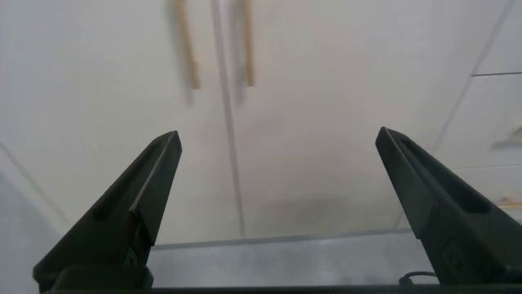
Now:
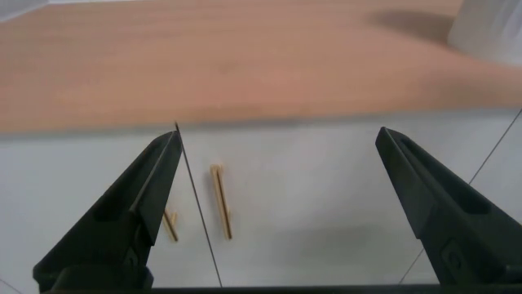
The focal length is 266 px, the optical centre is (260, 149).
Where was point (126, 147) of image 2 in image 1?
out of view
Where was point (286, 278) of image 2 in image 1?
[299, 182]
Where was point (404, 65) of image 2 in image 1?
out of view
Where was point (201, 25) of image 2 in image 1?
out of view
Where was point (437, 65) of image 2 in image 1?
out of view
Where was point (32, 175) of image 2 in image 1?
out of view
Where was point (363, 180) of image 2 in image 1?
[384, 24]
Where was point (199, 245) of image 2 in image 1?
[215, 118]
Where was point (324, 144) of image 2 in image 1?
out of view
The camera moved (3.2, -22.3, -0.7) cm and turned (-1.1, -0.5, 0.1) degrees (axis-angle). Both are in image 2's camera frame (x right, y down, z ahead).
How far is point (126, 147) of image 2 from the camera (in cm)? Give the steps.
Match in image 1: out of view, so can't triangulate
Estimated depth ≈ 28.8 cm
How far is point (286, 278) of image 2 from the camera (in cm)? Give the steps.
Match in image 1: (299, 182)
Lens distortion: small
Corrected for the turn = (299, 182) rotated by (1.1, 0.5, -0.1) degrees = (301, 177)
Parallax in y = 177 - 278 = -101 px
Pixels from centre = 177 - 149 = 28 px
Depth = (focal length · move down - pixels from centre · move ahead) / parallax = (266 · (-22.3) - 28 · (-0.7)) / (-101) = (-5931.8 - (-19.6)) / (-101) = -5912.2 / (-101) = 58.5 cm
